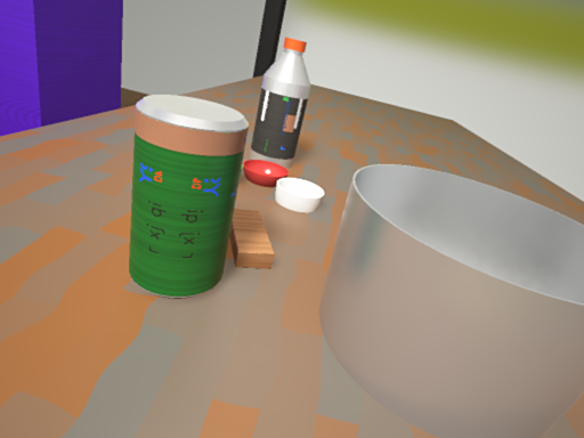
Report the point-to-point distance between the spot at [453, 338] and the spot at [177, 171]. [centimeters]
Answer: 16.5
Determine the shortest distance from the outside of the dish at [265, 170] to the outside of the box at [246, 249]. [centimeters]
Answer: 10.0
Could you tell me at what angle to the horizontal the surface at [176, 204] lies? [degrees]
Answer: 90
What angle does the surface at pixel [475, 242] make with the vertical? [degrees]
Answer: 3
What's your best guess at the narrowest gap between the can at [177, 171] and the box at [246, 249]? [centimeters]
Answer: 1.2
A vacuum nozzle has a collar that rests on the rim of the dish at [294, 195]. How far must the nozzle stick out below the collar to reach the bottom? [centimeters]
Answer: 1.7
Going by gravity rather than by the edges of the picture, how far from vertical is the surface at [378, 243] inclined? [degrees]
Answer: 2
